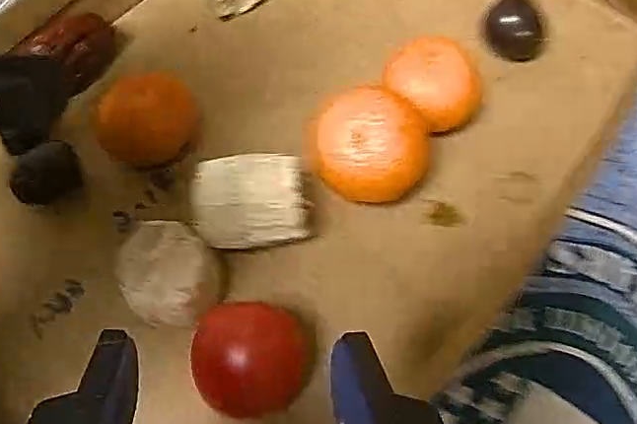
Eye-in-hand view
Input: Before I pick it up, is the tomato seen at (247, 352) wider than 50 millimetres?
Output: no
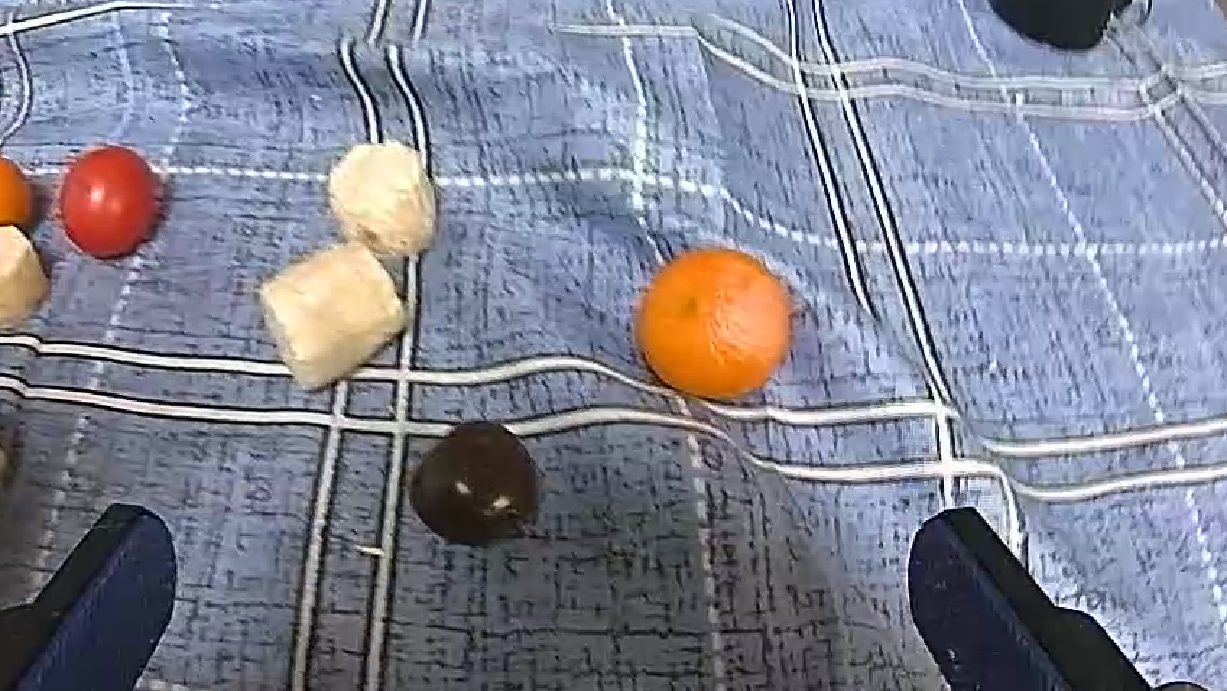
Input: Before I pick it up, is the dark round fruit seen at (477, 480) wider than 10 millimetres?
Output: yes
